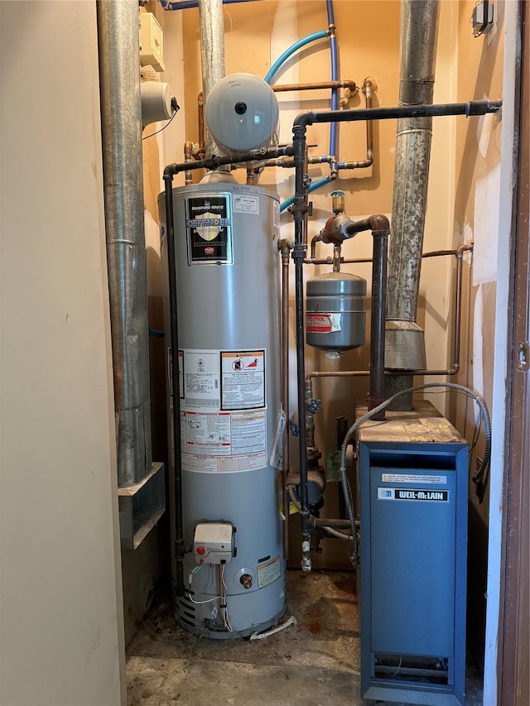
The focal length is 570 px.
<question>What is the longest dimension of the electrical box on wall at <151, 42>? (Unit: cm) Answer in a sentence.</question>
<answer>The longest visible dimension of the electrical box on wall at <151, 42> is 19.3 cm.</answer>
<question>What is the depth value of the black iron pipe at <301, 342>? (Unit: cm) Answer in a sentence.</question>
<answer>The estimated depth of the black iron pipe at <301, 342> from the camera is 181.6 cm.</answer>
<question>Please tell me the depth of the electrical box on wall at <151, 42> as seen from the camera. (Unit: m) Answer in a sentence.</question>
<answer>Looking through the camera, the electrical box on wall at <151, 42> is about 1.874 m away.</answer>
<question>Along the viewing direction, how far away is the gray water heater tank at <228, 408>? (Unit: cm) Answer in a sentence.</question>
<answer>The camera sees the gray water heater tank at <228, 408> at a depth of 182.2 cm.</answer>
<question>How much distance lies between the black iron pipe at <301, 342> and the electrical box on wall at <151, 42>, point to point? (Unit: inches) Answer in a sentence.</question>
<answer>Going straight from the black iron pipe at <301, 342> to the electrical box on wall at <151, 42> covers 43.4 in.</answer>
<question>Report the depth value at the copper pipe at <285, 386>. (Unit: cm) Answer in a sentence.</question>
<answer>The copper pipe at <285, 386> has a depth from the camera of 200.7 cm.</answer>
